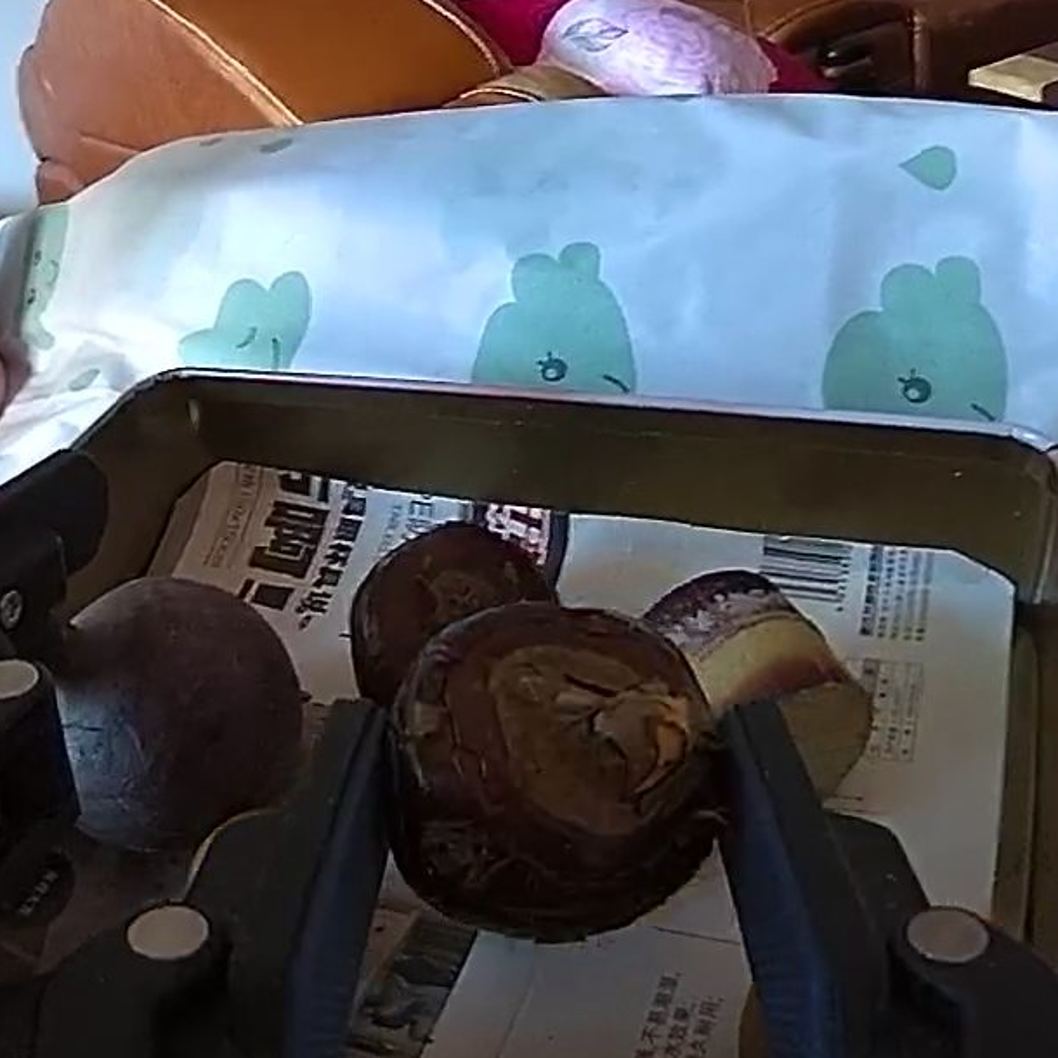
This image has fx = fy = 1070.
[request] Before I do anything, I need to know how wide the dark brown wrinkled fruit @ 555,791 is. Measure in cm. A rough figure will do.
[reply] 3 centimeters
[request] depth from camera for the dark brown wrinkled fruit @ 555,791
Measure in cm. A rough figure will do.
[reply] 10 centimeters
